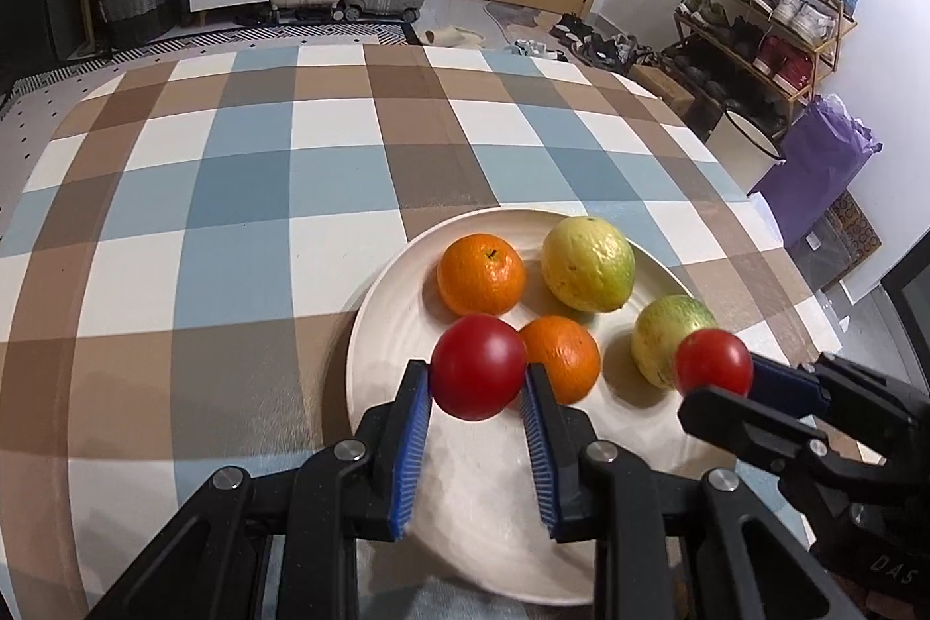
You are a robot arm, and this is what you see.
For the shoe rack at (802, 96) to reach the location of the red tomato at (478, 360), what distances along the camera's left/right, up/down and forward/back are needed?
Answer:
Left: 1321 mm, then down: 722 mm, then back: 1030 mm.
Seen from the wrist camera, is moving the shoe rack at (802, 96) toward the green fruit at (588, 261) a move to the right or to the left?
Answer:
Left.
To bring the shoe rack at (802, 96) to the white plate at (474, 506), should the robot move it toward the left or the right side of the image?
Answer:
Left.
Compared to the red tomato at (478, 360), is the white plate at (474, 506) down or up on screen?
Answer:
Down.
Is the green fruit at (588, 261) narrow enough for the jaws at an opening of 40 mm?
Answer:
No.
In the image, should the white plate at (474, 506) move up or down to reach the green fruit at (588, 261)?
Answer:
Up.
